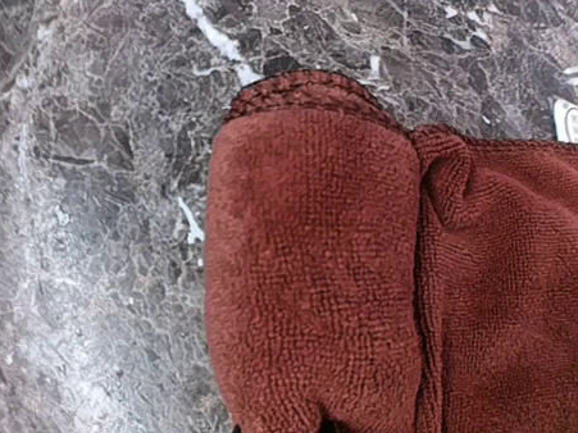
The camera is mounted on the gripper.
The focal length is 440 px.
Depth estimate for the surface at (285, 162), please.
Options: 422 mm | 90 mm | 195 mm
90 mm
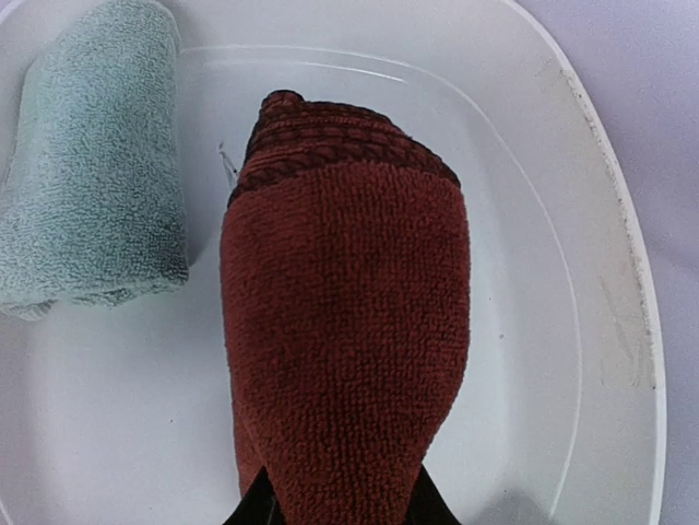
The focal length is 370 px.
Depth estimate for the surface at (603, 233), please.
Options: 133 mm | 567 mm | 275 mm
133 mm
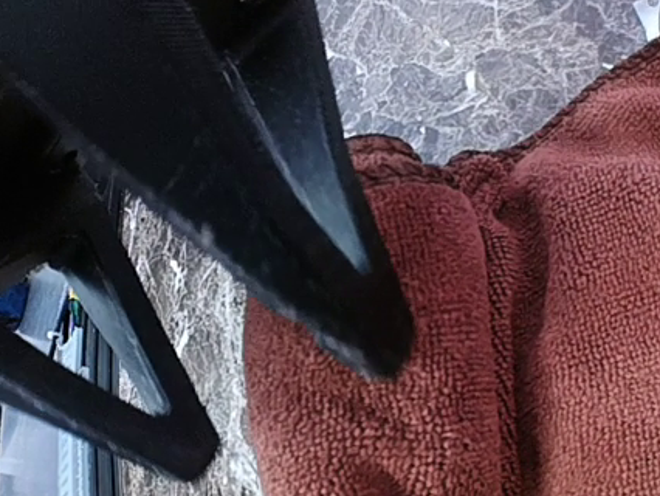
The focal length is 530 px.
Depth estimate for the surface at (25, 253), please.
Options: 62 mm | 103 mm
103 mm
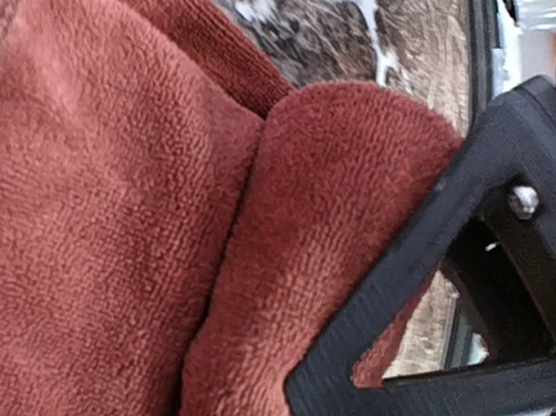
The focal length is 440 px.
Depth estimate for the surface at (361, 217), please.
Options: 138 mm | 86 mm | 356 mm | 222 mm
86 mm
